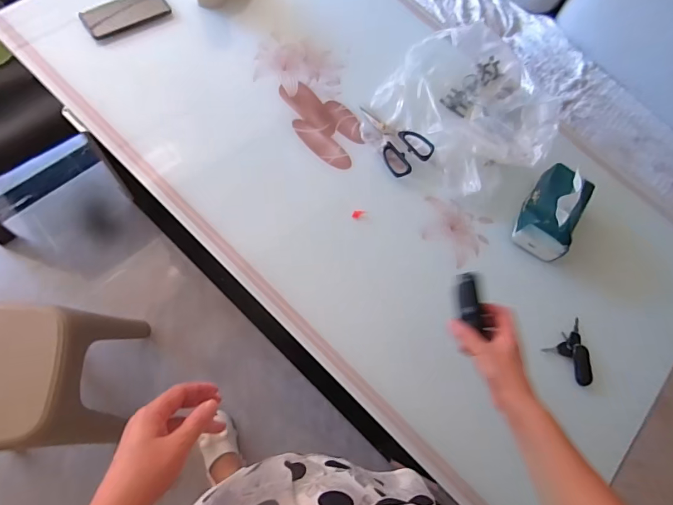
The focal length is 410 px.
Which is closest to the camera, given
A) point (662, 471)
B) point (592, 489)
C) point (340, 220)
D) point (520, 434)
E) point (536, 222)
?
point (592, 489)

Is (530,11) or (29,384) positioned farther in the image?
(530,11)

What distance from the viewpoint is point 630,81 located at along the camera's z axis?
1450 millimetres

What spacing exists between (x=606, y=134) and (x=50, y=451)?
2.040 meters

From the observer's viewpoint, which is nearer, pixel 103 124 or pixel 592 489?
pixel 592 489

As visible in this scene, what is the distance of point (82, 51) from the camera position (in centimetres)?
82.0

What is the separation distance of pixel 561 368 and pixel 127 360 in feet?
4.007

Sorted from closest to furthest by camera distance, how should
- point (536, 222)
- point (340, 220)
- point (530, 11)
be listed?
point (536, 222), point (340, 220), point (530, 11)

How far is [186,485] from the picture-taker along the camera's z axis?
116.2 cm

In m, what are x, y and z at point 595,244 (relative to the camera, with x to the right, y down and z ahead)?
(0.673, -0.021, 1.053)

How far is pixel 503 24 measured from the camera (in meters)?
1.502

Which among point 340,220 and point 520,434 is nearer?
point 520,434

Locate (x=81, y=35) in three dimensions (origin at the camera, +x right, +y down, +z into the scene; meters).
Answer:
(-0.511, -0.435, 0.813)

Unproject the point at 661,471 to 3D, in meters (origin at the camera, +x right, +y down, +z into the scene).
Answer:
(0.777, 0.523, 0.970)

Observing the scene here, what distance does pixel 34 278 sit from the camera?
1331 mm

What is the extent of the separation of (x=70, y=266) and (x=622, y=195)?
161.9cm

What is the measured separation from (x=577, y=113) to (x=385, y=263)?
3.389 ft

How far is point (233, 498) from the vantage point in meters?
0.405

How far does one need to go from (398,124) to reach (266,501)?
0.688m

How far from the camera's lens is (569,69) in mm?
1451

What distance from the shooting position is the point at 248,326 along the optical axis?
4.336 ft

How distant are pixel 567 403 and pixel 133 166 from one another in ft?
2.810

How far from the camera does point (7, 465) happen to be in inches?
47.64
